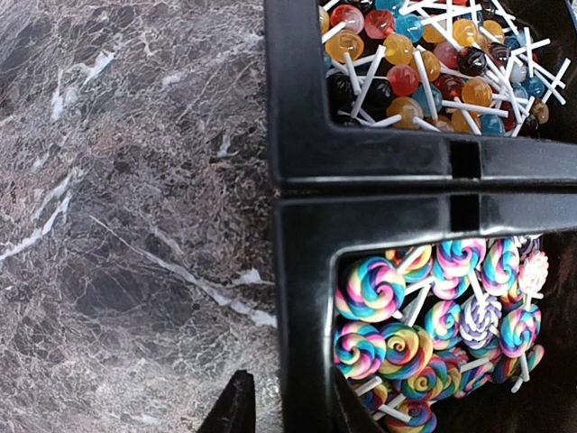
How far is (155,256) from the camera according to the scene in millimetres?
126

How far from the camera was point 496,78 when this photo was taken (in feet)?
0.35

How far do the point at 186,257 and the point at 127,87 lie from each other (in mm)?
82

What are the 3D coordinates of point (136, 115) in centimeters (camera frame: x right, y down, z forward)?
(-6.4, -4.5, 12.2)

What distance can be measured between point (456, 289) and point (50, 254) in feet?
0.64

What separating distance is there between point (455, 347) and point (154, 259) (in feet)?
0.49

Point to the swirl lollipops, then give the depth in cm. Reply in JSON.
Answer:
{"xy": [443, 326], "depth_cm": 12.4}

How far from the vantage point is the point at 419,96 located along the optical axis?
11.2 centimetres

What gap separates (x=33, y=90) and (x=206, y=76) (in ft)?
0.32

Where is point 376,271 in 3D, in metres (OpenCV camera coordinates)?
(0.037, 0.021, 0.114)

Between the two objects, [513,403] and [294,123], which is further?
[513,403]

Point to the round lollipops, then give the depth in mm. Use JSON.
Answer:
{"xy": [407, 63], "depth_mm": 112}

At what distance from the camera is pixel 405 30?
0.11 metres

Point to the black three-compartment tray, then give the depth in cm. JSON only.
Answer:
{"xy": [306, 271], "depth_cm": 5.1}

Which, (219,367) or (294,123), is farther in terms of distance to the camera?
(219,367)

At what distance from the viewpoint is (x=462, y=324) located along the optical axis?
121 mm

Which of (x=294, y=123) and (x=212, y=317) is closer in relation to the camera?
(x=294, y=123)

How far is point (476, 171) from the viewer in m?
0.05

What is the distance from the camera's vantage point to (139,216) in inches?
4.90

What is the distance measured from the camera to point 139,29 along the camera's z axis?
12.0 centimetres
